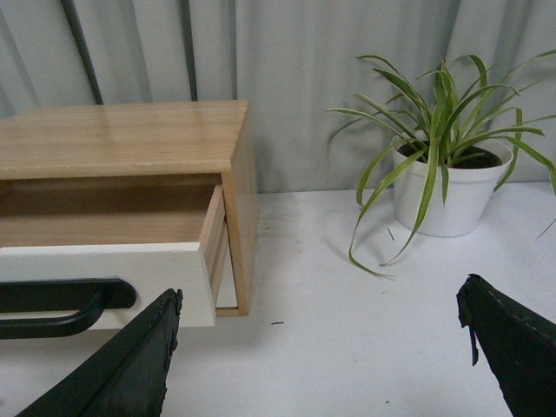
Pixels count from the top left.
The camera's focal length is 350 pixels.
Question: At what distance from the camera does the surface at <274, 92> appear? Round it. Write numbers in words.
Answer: sixty-one centimetres

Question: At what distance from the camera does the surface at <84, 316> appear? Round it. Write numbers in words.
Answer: twenty-three centimetres

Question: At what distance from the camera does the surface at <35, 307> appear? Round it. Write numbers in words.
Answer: twenty-six centimetres

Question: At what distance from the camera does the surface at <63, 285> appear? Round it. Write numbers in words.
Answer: twenty-four centimetres

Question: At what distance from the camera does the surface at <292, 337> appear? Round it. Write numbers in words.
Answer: forty-two centimetres

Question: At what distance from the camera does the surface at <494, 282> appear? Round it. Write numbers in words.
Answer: forty-nine centimetres

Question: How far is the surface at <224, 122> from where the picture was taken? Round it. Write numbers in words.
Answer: forty-four centimetres

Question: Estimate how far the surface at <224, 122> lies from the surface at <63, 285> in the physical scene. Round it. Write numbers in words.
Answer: twenty-seven centimetres

